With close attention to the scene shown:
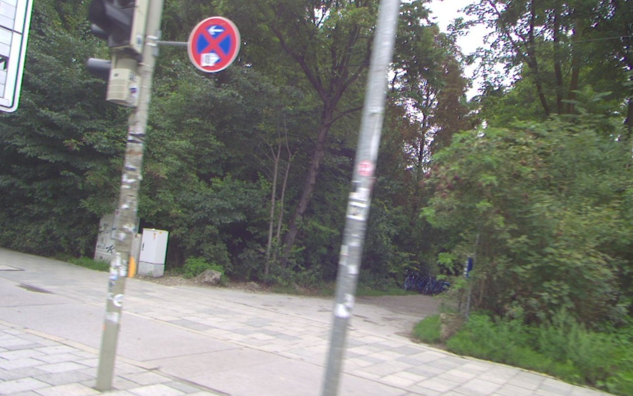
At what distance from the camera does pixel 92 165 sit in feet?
41.8

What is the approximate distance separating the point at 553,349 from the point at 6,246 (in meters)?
15.2

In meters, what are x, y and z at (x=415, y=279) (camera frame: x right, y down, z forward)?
(5.52, 4.31, 26.06)

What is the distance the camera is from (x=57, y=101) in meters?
13.6

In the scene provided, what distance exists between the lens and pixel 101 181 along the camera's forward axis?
13.1 metres

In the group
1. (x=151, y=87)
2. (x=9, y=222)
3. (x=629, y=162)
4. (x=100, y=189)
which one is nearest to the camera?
(x=151, y=87)

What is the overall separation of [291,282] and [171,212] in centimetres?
405

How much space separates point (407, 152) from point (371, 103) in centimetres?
2890

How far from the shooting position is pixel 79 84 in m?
13.0

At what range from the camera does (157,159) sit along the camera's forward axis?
43.8ft

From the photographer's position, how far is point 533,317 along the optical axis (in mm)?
7891

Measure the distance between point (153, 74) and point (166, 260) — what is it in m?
9.30

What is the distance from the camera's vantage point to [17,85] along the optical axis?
811 centimetres

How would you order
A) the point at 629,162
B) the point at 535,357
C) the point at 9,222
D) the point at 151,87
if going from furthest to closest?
the point at 9,222 → the point at 629,162 → the point at 535,357 → the point at 151,87

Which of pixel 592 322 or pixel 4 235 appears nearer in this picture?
pixel 592 322

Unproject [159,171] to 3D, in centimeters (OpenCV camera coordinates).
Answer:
(-401, -64, 1261)

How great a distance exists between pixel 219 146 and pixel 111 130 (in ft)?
9.47

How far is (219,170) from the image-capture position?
47.3 feet

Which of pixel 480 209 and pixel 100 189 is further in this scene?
pixel 100 189

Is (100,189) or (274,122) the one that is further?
(274,122)

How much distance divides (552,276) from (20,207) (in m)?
14.7

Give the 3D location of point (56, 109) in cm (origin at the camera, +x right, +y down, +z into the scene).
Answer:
(-738, -238, 1424)

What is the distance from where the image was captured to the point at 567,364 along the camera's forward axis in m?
6.73
